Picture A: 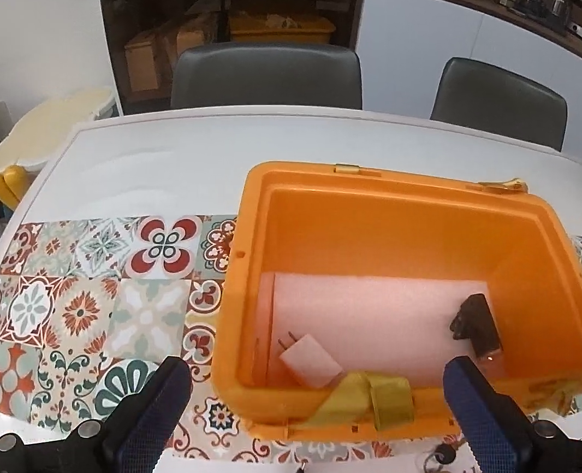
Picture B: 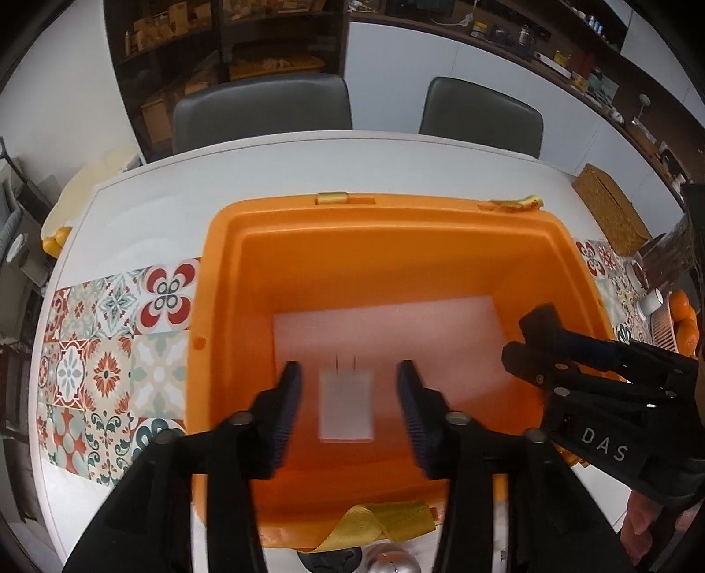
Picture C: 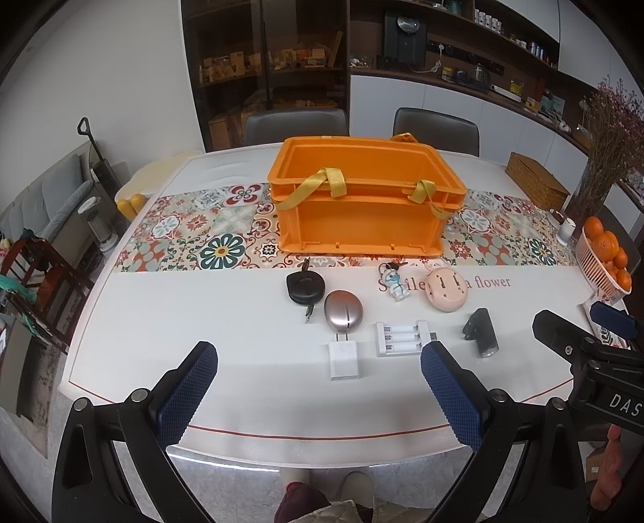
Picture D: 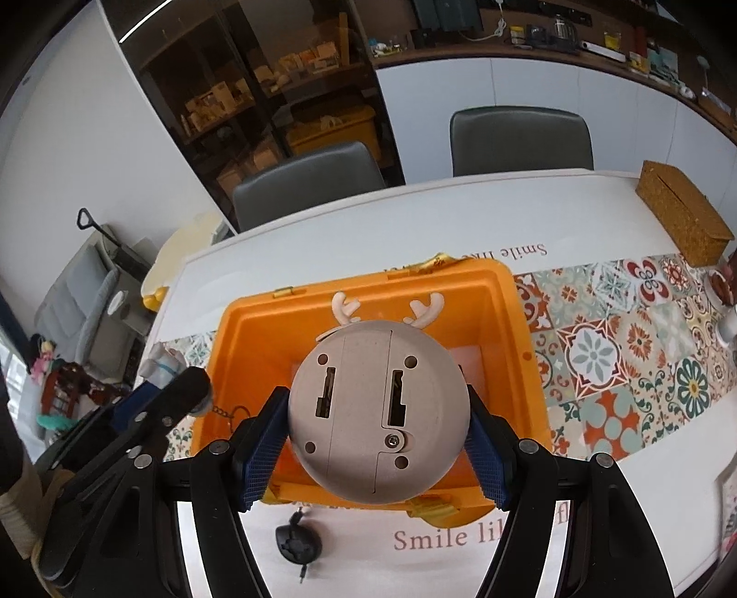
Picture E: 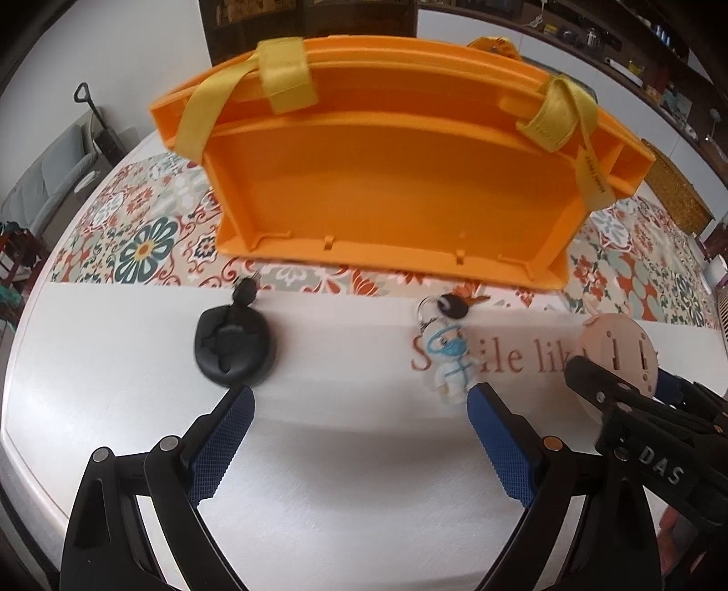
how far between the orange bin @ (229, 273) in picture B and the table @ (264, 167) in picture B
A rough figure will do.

roughly 337 millimetres

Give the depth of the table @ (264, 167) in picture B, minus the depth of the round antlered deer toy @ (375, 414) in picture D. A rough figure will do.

314 millimetres

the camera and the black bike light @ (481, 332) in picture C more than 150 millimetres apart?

yes

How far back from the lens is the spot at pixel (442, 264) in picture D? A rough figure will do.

roughly 224 millimetres

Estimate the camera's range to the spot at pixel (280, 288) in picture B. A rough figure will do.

roughly 228 millimetres

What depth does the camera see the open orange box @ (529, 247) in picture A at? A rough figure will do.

roughly 277 millimetres

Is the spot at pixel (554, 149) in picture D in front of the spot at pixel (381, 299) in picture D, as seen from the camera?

no

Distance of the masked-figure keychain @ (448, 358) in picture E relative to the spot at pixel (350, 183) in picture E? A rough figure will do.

roughly 115 millimetres

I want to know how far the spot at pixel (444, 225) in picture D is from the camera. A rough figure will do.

roughly 483 millimetres

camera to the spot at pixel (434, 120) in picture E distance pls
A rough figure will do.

roughly 102 millimetres

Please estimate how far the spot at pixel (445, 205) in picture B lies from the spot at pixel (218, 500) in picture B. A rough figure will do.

roughly 200 millimetres

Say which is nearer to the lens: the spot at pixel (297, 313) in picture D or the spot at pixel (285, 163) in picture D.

the spot at pixel (297, 313) in picture D

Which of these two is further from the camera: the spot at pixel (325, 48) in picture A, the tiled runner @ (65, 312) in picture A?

the spot at pixel (325, 48) in picture A

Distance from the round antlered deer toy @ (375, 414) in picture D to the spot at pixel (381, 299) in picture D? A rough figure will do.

roughly 179 millimetres

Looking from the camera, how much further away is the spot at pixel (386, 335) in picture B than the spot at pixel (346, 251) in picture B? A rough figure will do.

roughly 77 millimetres

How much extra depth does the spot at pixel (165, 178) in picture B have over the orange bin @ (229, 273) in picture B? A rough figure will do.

roughly 237 millimetres

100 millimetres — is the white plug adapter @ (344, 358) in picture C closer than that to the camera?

no

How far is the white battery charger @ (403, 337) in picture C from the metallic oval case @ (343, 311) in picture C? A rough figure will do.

roughly 91 millimetres

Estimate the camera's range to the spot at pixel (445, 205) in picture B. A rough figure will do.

roughly 177 millimetres

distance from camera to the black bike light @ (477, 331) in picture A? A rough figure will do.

roughly 294 millimetres

